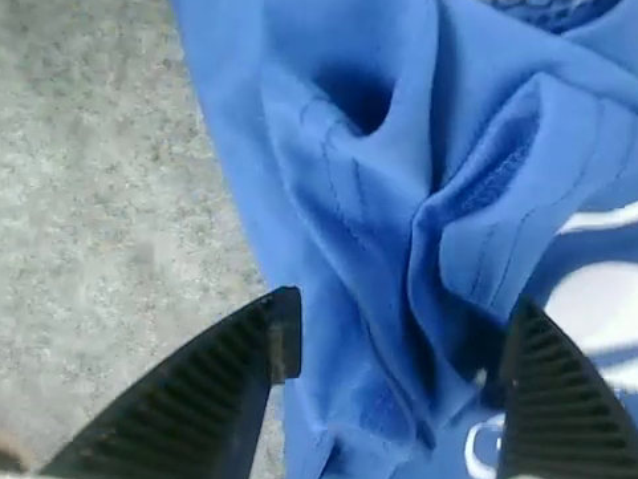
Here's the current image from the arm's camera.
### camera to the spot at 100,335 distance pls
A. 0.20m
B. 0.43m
A.

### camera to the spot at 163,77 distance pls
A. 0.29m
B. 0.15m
B.

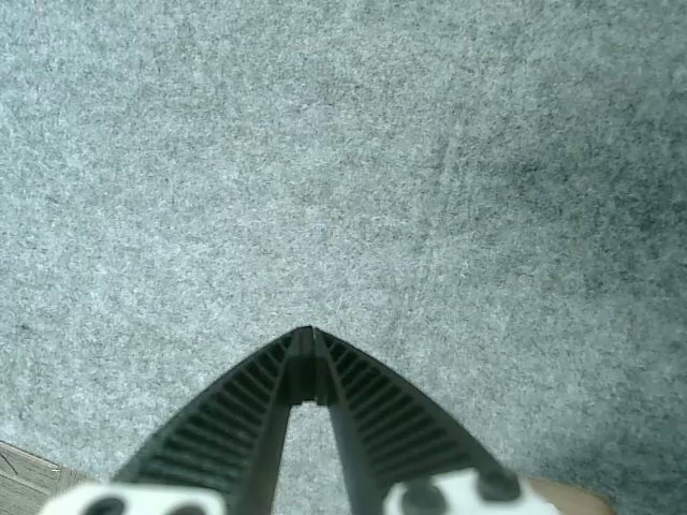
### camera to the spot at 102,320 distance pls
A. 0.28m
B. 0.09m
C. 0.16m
A.

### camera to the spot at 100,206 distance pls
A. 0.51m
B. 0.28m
B.

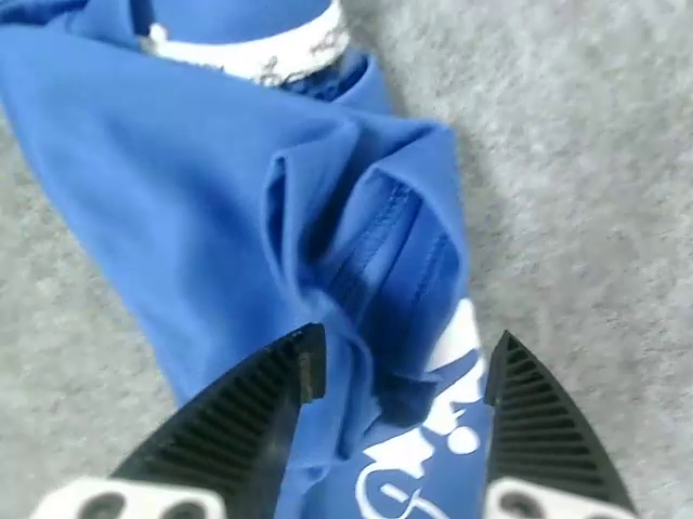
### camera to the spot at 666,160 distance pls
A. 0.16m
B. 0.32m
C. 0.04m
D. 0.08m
A.

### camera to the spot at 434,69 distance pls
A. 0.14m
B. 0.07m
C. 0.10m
A.

